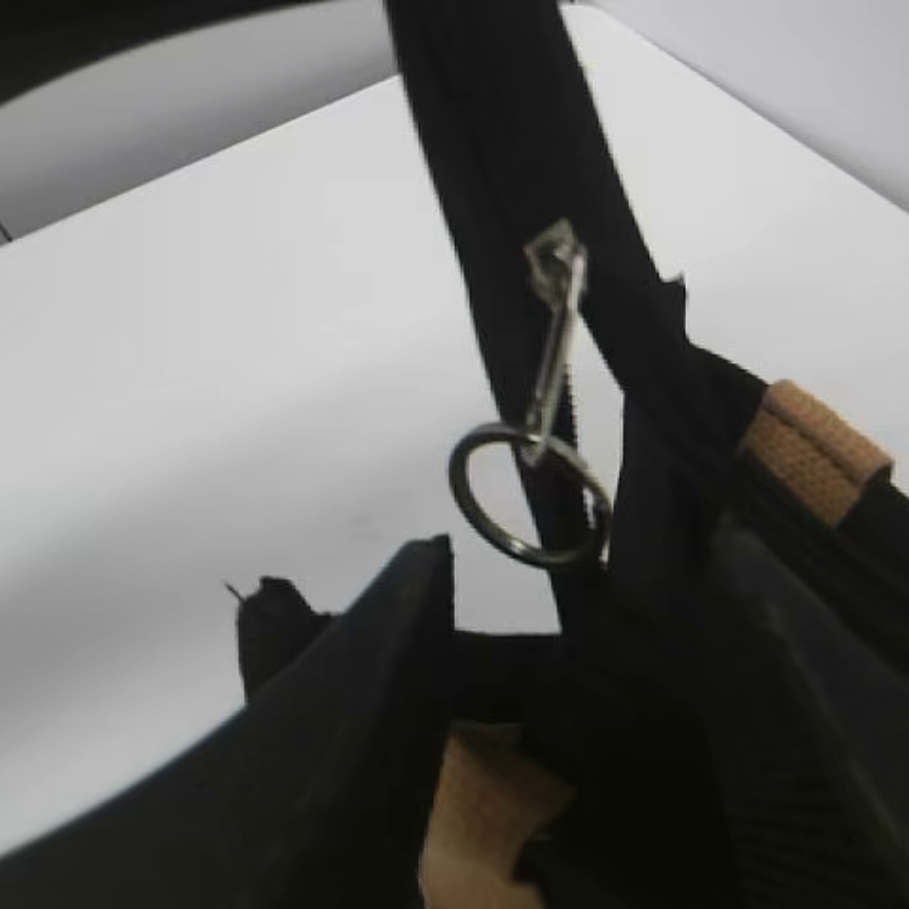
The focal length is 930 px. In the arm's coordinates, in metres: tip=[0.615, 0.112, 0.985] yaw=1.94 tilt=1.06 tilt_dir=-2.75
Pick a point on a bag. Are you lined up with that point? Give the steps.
Bag: pixel (792, 701)
Spot straight below the gripper: (597, 904)
Error right in the image ≈ 0.019 m
Error up in the image ≈ -0.022 m (measured parallel to the ground, though from here the point appears above the landing spot)
Image right, in the arm's axes = (cos(yaw), sin(yaw)) = (cos(1.94), sin(1.94)) = (-0.361, 0.933)
Image up, in the arm's axes = (-sin(yaw), cos(yaw)) = (-0.933, -0.361)
Move = error right * image right + error up * image up = 0.019 * (-0.361, 0.933) + (-0.022) * (-0.933, -0.361) = (0.014, 0.026) m
New position = tip + move = (0.615, 0.112) + (0.014, 0.026) = (0.629, 0.138) m
Distance to move = sqrt(0.014^2 + 0.026^2) = 0.030 m
Lined up (within 0.02 m)? 0.030 >= 0.02, so no
